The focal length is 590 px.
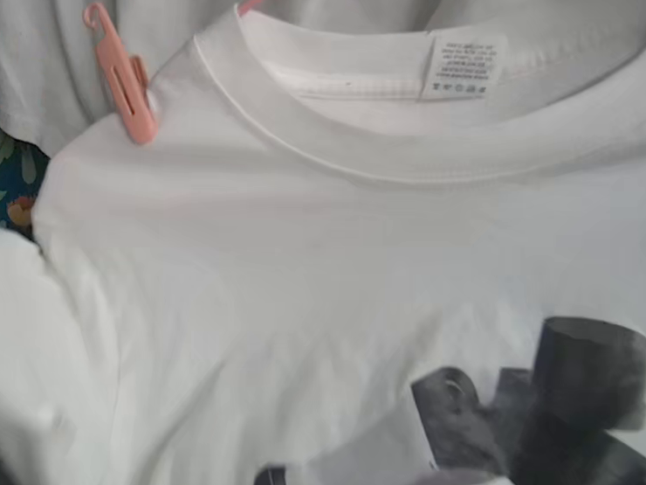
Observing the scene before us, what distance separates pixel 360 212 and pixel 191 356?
0.353ft

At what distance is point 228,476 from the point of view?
256 mm

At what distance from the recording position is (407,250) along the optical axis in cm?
30.6

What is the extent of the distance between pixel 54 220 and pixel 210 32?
123 millimetres

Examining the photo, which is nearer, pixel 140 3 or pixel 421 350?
pixel 421 350

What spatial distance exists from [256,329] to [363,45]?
0.145m

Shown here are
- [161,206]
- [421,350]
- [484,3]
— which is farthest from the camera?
[484,3]

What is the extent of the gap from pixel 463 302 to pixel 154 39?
0.246 metres

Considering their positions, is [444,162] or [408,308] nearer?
[408,308]

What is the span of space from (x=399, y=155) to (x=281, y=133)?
5.7 cm

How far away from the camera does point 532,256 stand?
0.991 ft

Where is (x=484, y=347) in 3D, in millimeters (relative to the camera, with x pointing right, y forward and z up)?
(61, 284, -41)

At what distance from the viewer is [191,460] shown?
0.846 feet

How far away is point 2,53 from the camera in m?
0.413

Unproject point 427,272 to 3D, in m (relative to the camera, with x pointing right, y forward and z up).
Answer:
(0.042, 0.301, -0.013)

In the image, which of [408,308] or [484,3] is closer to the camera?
[408,308]

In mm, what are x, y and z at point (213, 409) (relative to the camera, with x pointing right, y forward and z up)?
(-50, 269, -72)

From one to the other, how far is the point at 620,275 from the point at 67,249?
241 millimetres

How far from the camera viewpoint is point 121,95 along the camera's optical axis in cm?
29.5

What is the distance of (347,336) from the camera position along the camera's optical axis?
0.935 ft

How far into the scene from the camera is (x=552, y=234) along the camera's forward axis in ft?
1.003

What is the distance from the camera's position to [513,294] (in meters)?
0.295

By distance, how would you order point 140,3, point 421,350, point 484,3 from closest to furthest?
point 421,350
point 484,3
point 140,3
